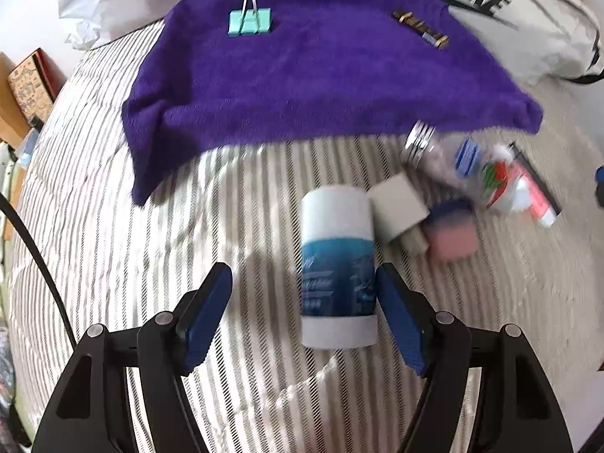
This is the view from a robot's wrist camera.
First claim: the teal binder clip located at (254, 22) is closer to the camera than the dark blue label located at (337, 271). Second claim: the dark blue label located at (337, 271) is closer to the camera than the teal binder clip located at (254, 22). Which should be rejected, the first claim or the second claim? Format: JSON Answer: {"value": "the first claim"}
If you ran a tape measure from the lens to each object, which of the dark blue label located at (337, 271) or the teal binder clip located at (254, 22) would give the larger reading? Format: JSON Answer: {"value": "the teal binder clip"}
